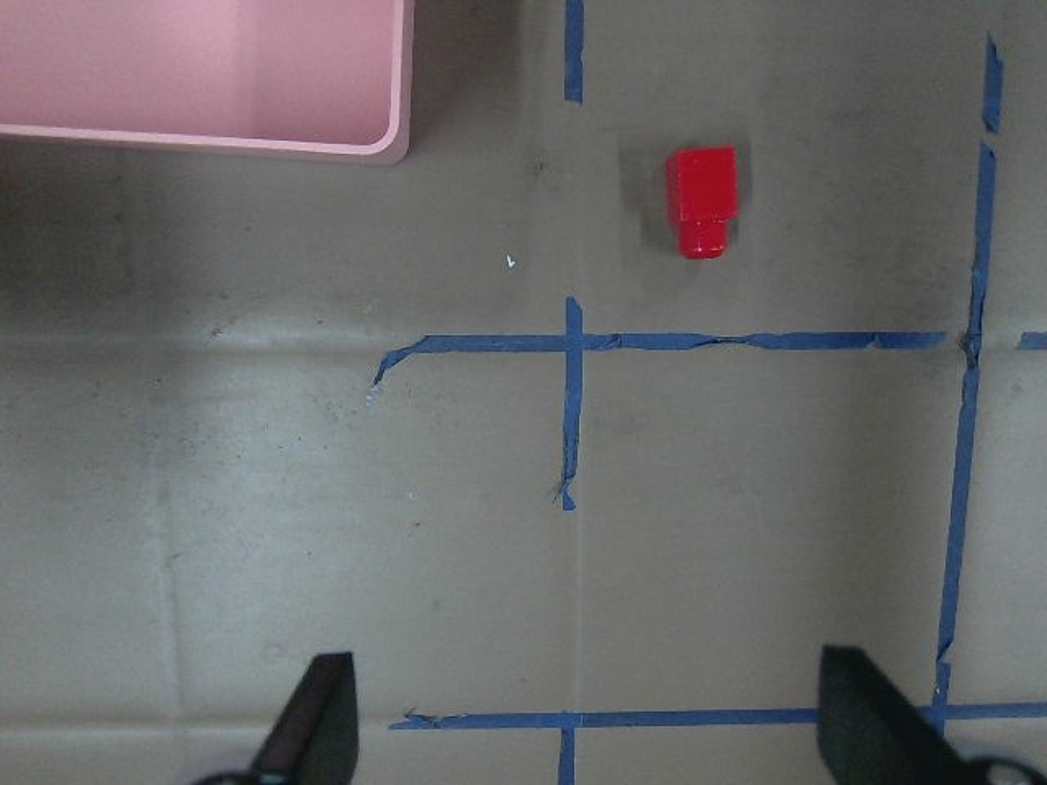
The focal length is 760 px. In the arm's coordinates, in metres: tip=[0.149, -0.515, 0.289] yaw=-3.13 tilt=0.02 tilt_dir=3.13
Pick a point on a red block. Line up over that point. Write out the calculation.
Red block: pixel (704, 175)
Going straight down, the gripper lands at: (541, 443)
Error right in the image ~ 0.088 m
Error up in the image ~ 0.150 m
Image right, in the arm's axes = (cos(yaw), sin(yaw)) = (cos(-3.13), sin(-3.13)) = (-1.000, -0.012)
Image up, in the arm's axes = (-sin(yaw), cos(yaw)) = (0.012, -1.000)
Move = error right * image right + error up * image up = 0.088 * (-1.000, -0.012) + 0.150 * (0.012, -1.000) = (-0.086, -0.151) m
New position = tip + move = (0.149, -0.515) + (-0.086, -0.151) = (0.063, -0.666) m
Distance to move = sqrt((-0.086)**2 + (-0.151)**2) = 0.174 m
Already lined up (within 0.02 m)? 0.174 >= 0.02, so no
